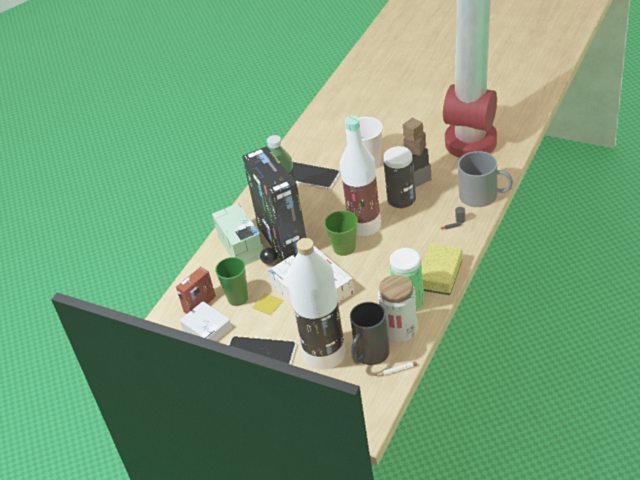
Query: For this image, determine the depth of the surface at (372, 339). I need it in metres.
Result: Its depth is about 2.00m.
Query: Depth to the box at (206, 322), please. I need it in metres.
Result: The camera is 2.16m from the box at (206, 322).
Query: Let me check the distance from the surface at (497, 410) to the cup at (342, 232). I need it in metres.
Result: It's about 0.87m.
